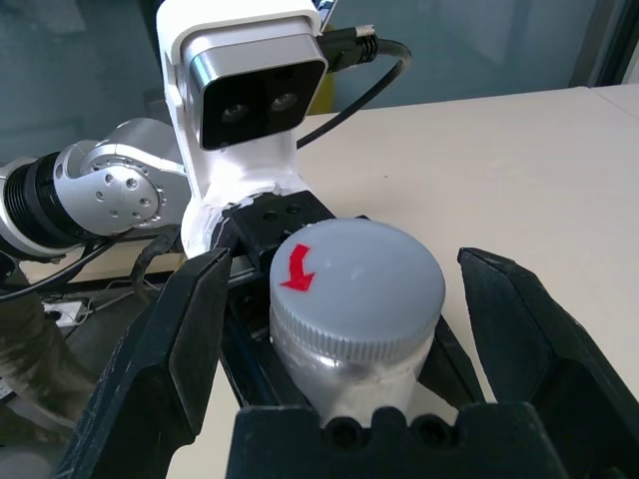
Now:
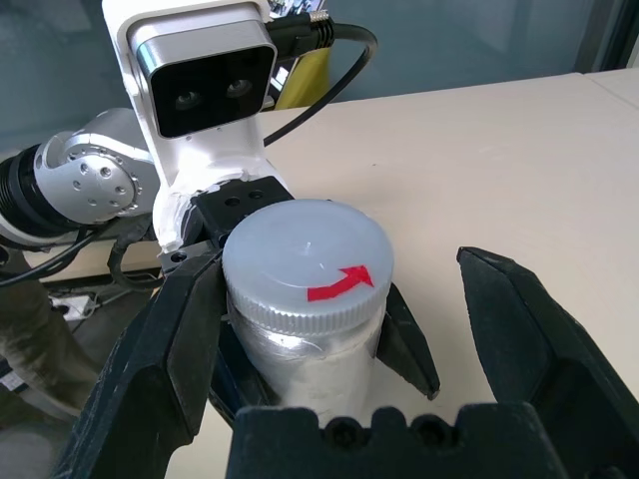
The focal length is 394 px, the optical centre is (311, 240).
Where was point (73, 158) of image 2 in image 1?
[97, 168]
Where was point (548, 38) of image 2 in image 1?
[545, 50]
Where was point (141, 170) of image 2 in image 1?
[167, 181]
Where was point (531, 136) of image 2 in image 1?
[540, 149]
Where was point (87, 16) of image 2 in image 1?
[81, 17]
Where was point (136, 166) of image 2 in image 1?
[162, 177]
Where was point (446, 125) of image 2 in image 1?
[454, 136]
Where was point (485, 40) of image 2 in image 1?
[484, 51]
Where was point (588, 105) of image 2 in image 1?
[594, 119]
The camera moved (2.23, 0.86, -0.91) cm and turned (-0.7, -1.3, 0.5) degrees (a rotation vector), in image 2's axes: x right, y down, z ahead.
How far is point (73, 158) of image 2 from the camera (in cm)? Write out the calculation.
Same point in image 1: (97, 168)
Lens distortion: small
Corrected for the turn = (97, 168) rotated by (0.7, 1.3, -0.5) degrees = (107, 166)
Disparity in x = 107 - 73 = 34 px
Pixels from centre = 107 - 311 = -204 px
Depth = (focal length * move right - pixels from centre * move ahead) / disparity = (394 * 2.23 - (-204) * (-0.91)) / 34 = (878.62 - 185.64) / 34 = 692.98 / 34 = 20.4 cm
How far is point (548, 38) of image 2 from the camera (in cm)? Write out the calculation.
Same point in image 1: (545, 50)
Lens distortion: small
Corrected for the turn = (545, 50) rotated by (0.7, 1.3, -0.5) degrees = (557, 39)
Disparity in x = 557 - 548 = 9 px, too small to triangulate
Depth by eye ≈ 120.3 cm
